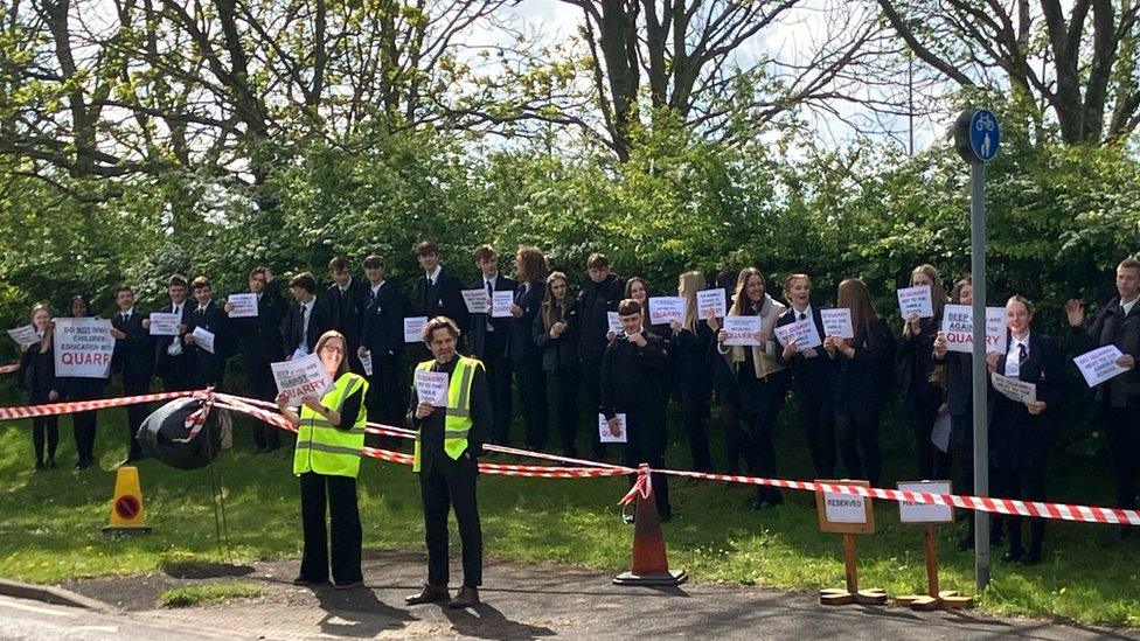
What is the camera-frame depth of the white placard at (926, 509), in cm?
1008.6
